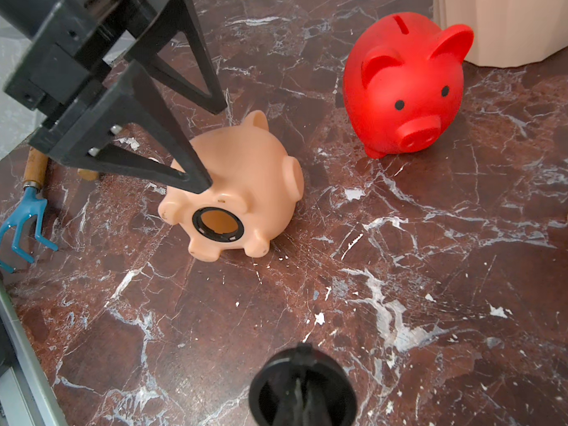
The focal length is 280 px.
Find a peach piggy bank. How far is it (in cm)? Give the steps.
Pixel: (251, 171)
Endpoints: (183, 229), (287, 154)
Size in pixels = √((287 - 183)² + (229 - 154)²) = 128 px
Physical size ≈ 10.7 cm
Distance from the camera = focal length × physical size / size in pixels = 280 × 10.7 / 128 = 23.4 cm
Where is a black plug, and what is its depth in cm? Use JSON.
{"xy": [261, 396], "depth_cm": 9.4}
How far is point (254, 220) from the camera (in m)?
0.232
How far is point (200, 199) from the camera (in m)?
0.213
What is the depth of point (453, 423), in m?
0.201
